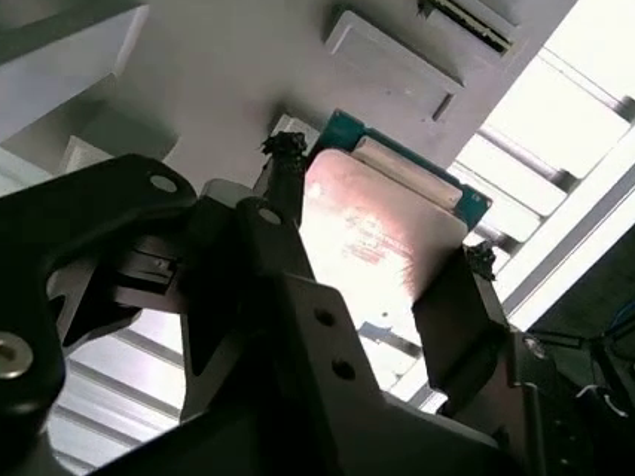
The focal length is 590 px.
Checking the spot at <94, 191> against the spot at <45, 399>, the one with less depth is the spot at <45, 399>.
